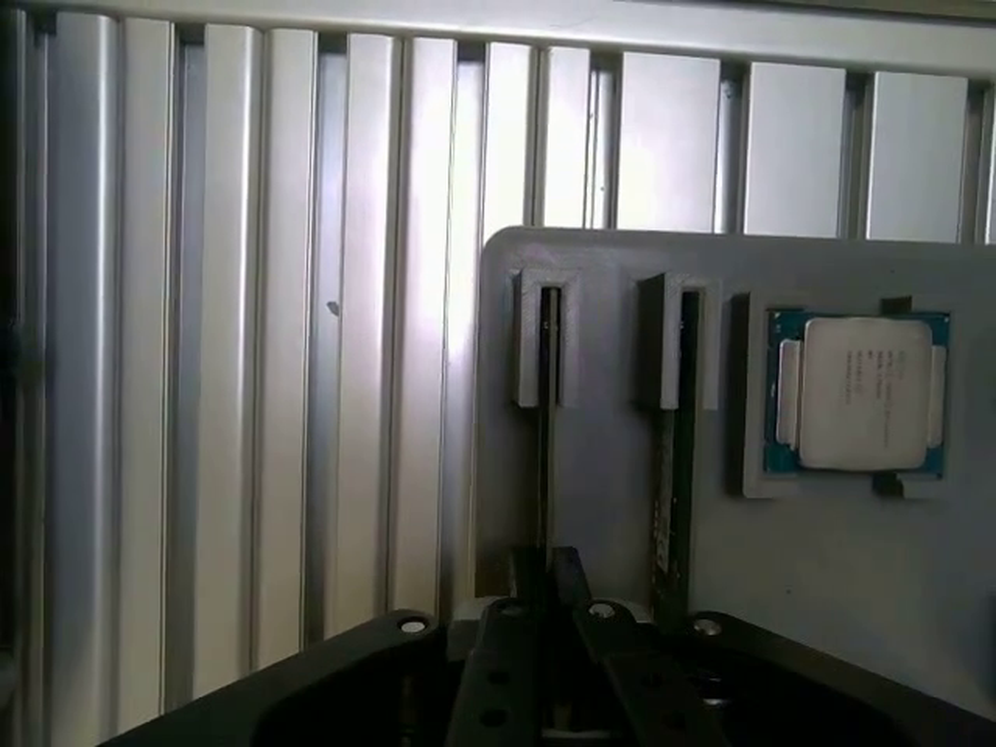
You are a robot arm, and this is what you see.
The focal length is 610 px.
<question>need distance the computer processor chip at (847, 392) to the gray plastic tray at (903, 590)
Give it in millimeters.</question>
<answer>69 mm</answer>
